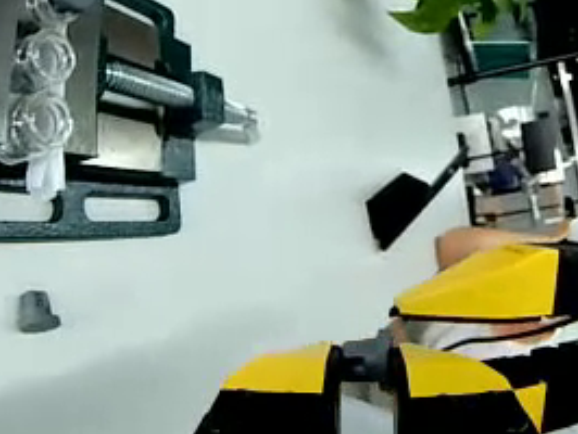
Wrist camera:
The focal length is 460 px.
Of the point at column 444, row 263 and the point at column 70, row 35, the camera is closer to the point at column 70, row 35.
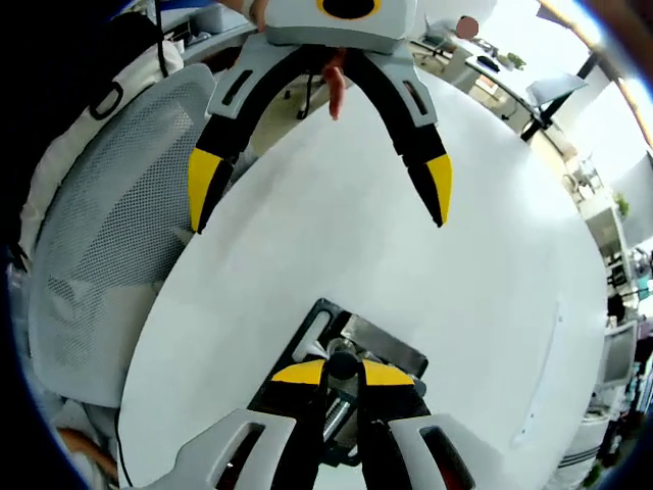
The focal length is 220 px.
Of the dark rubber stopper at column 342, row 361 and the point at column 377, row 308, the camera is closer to the dark rubber stopper at column 342, row 361.
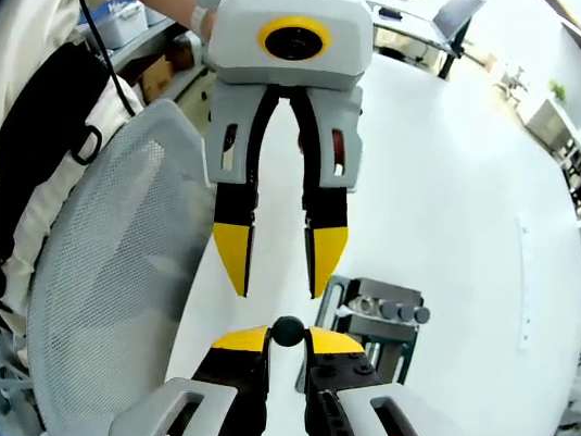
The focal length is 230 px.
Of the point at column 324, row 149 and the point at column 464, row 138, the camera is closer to the point at column 324, row 149.
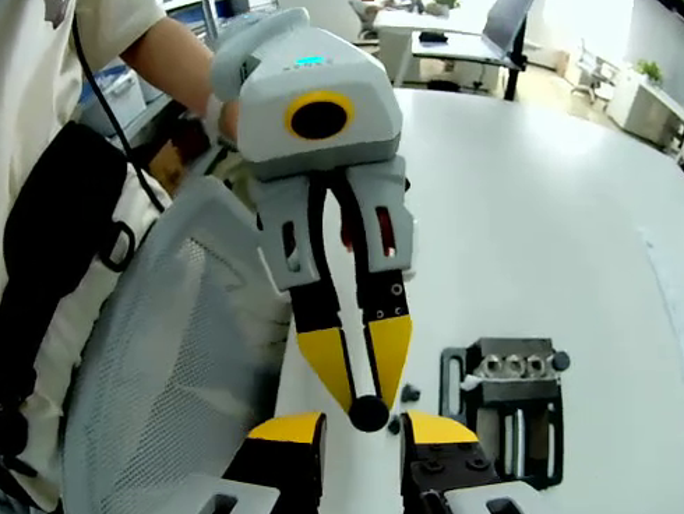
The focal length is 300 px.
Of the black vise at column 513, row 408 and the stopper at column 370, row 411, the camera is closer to the stopper.
